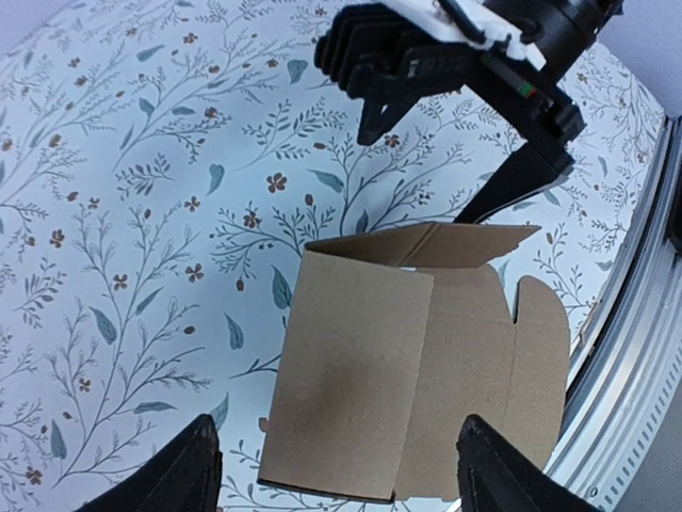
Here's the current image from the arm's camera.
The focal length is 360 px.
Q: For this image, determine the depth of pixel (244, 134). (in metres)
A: ~0.287 m
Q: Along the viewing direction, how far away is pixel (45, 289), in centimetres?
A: ~23.3 cm
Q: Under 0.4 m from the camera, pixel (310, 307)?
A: yes
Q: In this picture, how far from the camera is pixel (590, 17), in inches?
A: ~4.7 in
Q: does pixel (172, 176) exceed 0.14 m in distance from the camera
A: yes
